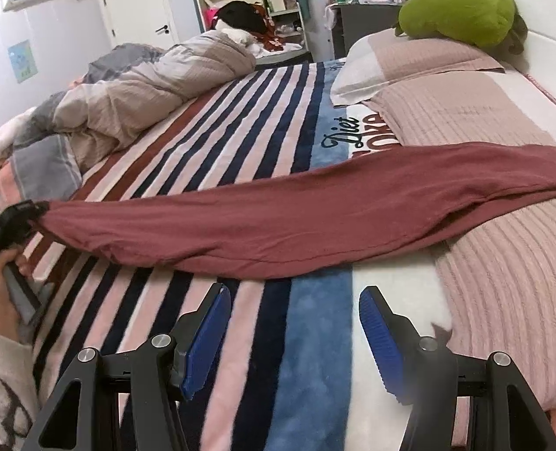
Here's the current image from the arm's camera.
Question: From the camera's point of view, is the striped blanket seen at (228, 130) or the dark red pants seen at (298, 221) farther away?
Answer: striped blanket

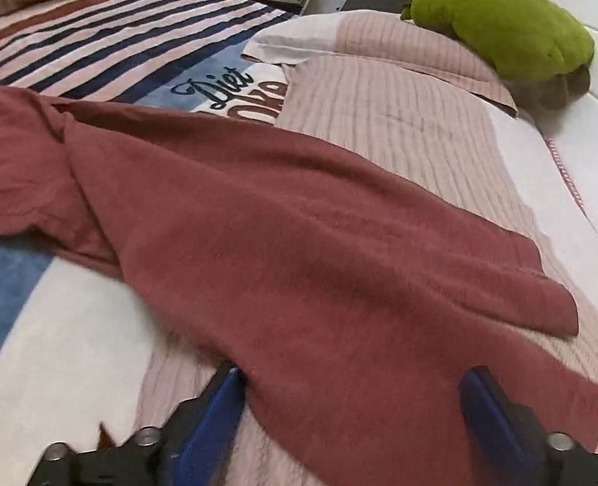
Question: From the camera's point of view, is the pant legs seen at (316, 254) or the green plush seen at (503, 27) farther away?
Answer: green plush

